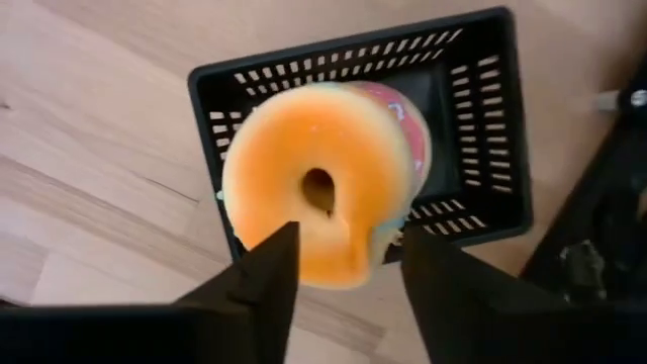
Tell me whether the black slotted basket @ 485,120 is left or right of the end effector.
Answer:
right
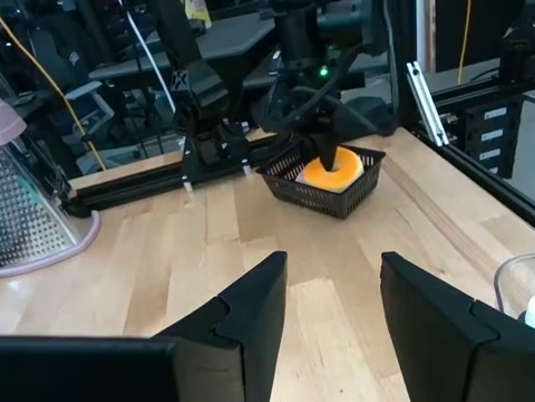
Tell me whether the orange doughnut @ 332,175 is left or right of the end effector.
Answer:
right
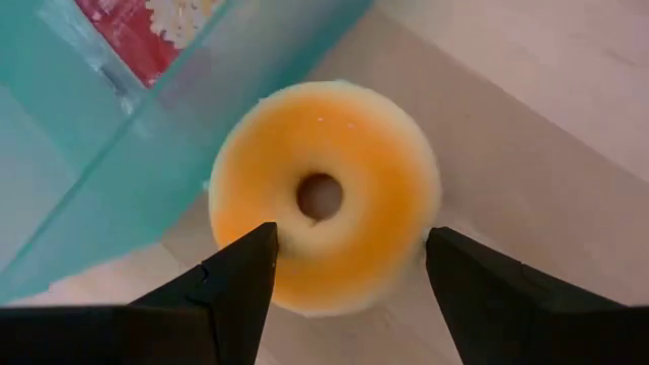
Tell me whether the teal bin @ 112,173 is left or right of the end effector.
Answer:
left
